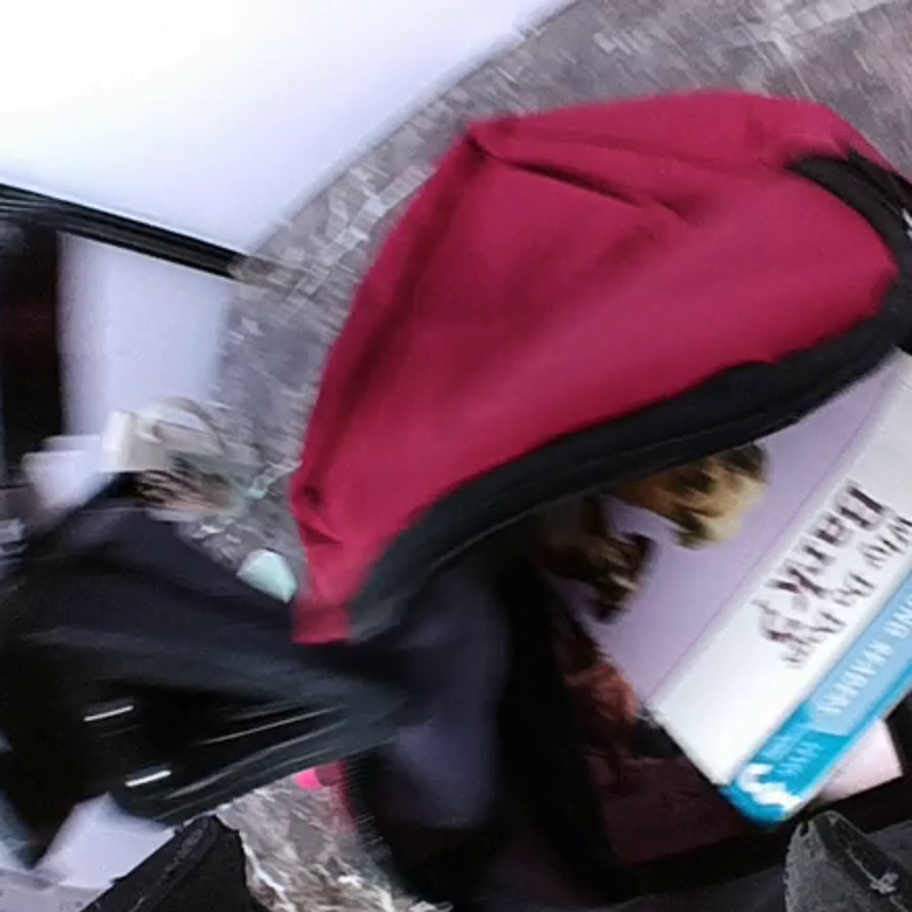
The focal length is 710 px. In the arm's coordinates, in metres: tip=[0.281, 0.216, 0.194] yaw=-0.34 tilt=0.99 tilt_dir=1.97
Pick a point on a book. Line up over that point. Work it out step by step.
Book: pixel (775, 584)
Going straight down, the gripper lands at: (867, 737)
Error right in the picture: about -0.026 m
Error up in the picture: about 0.051 m
Picture right, in the arm's axes = (cos(yaw), sin(yaw)) = (cos(-0.34), sin(-0.34)) = (0.943, -0.333)
Picture up, in the arm's axes = (-sin(yaw), cos(yaw)) = (0.333, 0.943)
Move = error right * picture right + error up * picture up = -0.026 * (0.943, -0.333) + 0.051 * (0.333, 0.943) = (-0.008, 0.057) m
New position = tip + move = (0.281, 0.216) + (-0.008, 0.057) = (0.273, 0.273) m
Distance to move = sqrt((-0.008)^2 + 0.057^2) = 0.058 m
Lined up already (within 0.02 m)? 0.058 >= 0.02, so no
